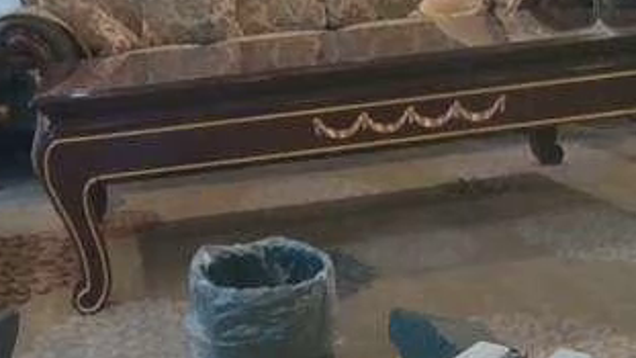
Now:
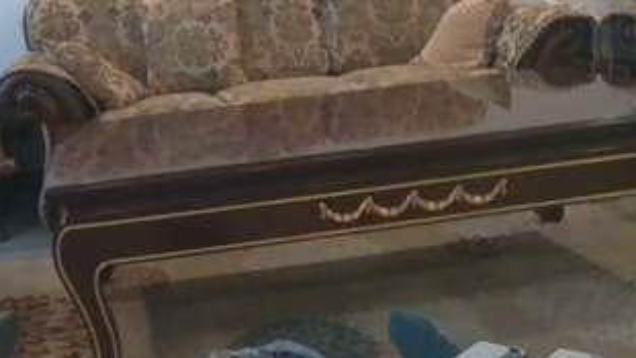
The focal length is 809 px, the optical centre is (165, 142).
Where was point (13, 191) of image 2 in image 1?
[8, 149]
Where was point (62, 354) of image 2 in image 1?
[51, 283]
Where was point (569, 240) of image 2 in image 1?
[568, 178]
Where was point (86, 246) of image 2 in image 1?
[73, 162]
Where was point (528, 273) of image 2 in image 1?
[528, 206]
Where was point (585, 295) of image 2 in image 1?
[586, 223]
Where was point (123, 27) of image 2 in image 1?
out of view
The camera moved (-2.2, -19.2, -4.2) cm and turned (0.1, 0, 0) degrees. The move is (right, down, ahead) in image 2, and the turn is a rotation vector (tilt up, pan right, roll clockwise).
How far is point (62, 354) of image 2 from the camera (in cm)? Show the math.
Same point in image 1: (51, 283)
Lens distortion: small
Without the rotation = (51, 283) rotated by (-0.1, 0, 0) degrees = (51, 284)
Disparity in y = 284 - 354 = -70 px
Pixels from centre = 284 - 142 = 142 px
Depth = (focal length * move down - pixels from centre * move ahead) / disparity = (809 * (-19.2) - 142 * (-4.2)) / (-70) = (-15532.8 - (-596.4)) / (-70) = -14936.4 / (-70) = 213.4 cm
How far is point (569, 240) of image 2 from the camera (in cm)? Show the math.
Same point in image 1: (568, 178)
Lens distortion: small
Without the rotation = (568, 178) rotated by (-0.1, 0, 0) degrees = (568, 179)
Disparity in y = 179 - 240 = -61 px
Pixels from centre = 179 - 142 = 37 px
Depth = (focal length * move down - pixels from centre * move ahead) / disparity = (809 * (-19.2) - 37 * (-4.2)) / (-61) = (-15532.8 - (-155.4)) / (-61) = -15377.4 / (-61) = 252.1 cm
